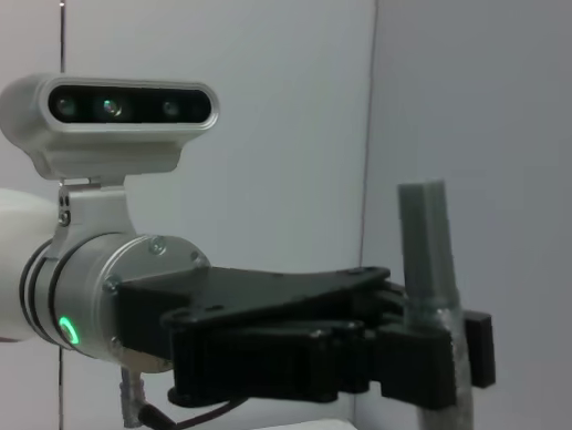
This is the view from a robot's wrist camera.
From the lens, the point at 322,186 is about 32.5 inches away.
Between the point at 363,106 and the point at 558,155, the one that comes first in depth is the point at 558,155.
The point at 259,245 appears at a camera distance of 31.9 inches.
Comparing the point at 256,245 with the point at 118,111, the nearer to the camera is the point at 118,111.
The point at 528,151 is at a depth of 22.0 inches.
